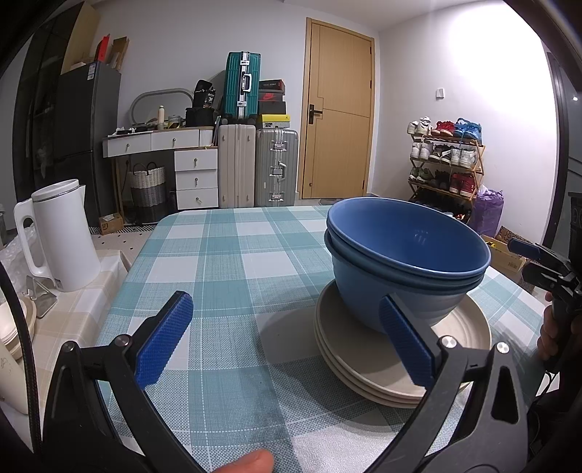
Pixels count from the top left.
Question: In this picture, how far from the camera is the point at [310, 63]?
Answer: 2.27m.

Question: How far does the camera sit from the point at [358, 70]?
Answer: 2.45m.

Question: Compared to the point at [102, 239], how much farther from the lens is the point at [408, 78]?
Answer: 0.59m.

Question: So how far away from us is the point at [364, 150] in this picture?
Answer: 2.91m.

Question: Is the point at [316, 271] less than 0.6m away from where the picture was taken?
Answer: Yes.

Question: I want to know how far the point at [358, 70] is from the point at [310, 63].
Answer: 0.76m.

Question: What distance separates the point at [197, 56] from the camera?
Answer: 1.82m.

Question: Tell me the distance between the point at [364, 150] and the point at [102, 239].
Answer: 3.35m.

